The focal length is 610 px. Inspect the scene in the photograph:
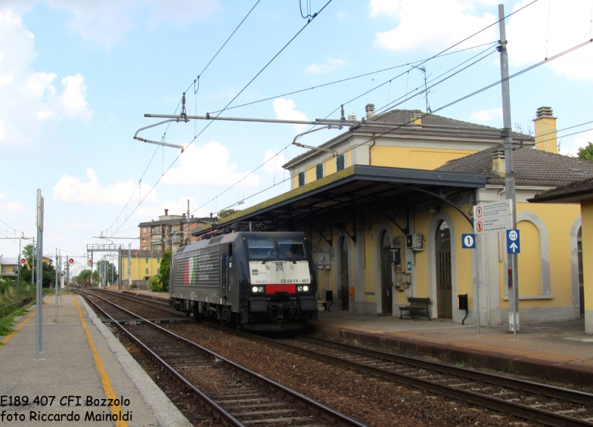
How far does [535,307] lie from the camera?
676 inches

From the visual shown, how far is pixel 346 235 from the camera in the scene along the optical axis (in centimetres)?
2481

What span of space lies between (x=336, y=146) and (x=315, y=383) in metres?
22.1

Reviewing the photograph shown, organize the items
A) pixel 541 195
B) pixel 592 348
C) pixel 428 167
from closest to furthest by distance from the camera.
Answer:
pixel 592 348, pixel 541 195, pixel 428 167

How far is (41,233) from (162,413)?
560cm

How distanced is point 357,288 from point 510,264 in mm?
9315

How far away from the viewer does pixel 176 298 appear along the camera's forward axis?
2801cm

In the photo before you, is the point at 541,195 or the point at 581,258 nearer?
the point at 541,195

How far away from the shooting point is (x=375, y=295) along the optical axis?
73.0ft

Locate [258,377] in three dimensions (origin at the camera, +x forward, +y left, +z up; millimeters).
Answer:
(10160, 634, -2724)

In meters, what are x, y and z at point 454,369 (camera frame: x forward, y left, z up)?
(10.52, -2.72, -2.68)

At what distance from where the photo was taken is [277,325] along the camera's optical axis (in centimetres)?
1725

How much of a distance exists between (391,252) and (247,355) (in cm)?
840

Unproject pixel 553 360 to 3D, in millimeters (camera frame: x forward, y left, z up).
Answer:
(10302, -4323, -2471)

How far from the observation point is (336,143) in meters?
31.2

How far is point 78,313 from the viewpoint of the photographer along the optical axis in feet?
87.2

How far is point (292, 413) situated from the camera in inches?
319

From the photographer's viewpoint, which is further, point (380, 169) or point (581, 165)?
point (581, 165)

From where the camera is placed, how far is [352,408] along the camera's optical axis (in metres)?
8.19

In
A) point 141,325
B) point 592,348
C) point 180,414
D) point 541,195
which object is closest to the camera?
point 180,414

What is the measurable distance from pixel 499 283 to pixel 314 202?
763cm

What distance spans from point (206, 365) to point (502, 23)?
1024cm

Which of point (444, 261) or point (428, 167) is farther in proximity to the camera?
point (428, 167)
